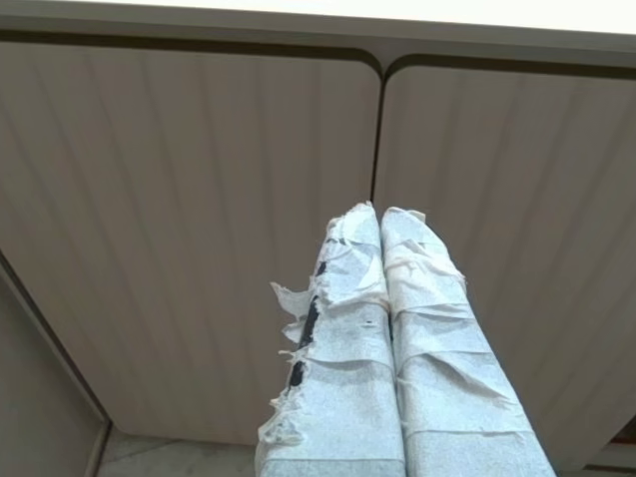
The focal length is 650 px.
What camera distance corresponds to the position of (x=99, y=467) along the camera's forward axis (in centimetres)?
122.5

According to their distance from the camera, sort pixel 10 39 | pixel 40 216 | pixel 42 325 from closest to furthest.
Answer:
pixel 10 39, pixel 40 216, pixel 42 325

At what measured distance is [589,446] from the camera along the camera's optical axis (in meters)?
1.05

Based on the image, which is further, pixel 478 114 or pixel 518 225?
pixel 518 225

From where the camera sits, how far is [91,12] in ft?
1.60

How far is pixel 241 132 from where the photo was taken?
1.871 ft

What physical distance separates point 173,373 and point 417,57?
0.67m

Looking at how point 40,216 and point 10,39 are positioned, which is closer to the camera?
point 10,39

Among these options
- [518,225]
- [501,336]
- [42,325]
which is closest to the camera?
[518,225]

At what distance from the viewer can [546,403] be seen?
94.0 cm

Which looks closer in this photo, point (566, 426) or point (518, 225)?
point (518, 225)

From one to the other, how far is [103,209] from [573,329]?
22.00 inches

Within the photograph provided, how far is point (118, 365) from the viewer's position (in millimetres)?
980

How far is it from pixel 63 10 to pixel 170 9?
3.23 inches

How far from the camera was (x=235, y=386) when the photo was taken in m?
1.00

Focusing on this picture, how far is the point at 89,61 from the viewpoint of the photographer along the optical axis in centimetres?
52.1

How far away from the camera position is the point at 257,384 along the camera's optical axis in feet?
3.26

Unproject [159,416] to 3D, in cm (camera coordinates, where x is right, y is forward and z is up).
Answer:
(-28.2, 114.2, -31.9)

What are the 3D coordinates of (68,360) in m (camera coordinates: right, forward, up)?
(-0.401, 1.037, -0.198)

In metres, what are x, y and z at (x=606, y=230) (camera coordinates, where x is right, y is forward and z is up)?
(0.280, 0.622, 0.008)

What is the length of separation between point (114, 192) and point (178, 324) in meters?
0.27

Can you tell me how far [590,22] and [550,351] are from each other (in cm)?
47.3

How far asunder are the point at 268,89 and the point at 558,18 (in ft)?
0.74
